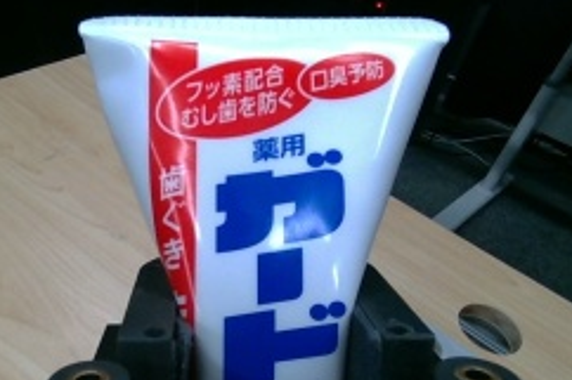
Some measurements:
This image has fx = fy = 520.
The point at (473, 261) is 0.0 inches above the work surface.
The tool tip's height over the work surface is 8.7 inches.
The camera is 12.0 inches above the work surface.
